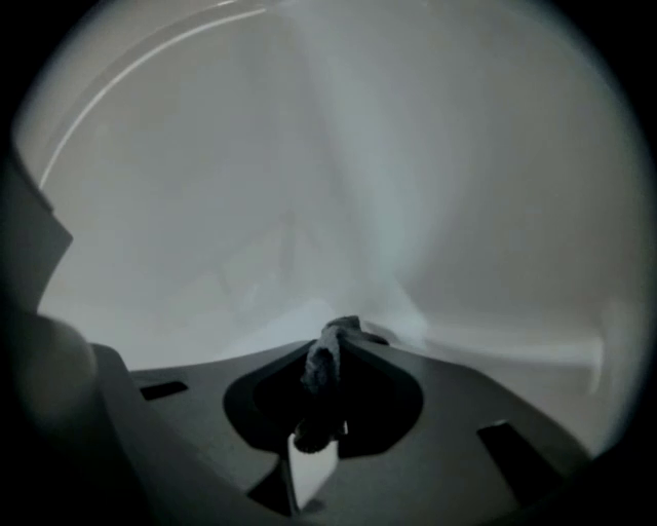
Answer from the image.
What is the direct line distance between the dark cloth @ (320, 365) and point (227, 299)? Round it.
About 11 centimetres apart.
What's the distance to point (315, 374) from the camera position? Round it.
Somewhere near 8 centimetres.
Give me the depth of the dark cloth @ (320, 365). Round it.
Its depth is about 8 centimetres.
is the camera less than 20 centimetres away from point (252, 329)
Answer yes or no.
Yes
